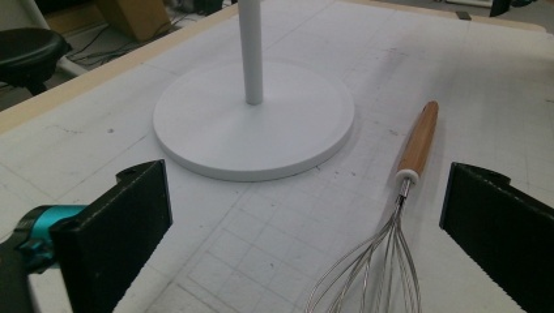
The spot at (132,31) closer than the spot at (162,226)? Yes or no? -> No
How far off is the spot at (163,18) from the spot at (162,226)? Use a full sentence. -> The estimated distance from the spot at (163,18) to the spot at (162,226) is 223.4 cm.
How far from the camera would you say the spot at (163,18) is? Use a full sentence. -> Looking through the camera, the spot at (163,18) is about 195.3 cm away.
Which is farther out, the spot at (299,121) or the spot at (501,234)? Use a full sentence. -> Between the spot at (299,121) and the spot at (501,234), the object deeper in the scene is the spot at (299,121).
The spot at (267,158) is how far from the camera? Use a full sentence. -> By my estimate, the spot at (267,158) is 23.9 cm from the camera.
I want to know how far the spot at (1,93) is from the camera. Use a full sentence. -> The depth of the spot at (1,93) is 145.9 cm.
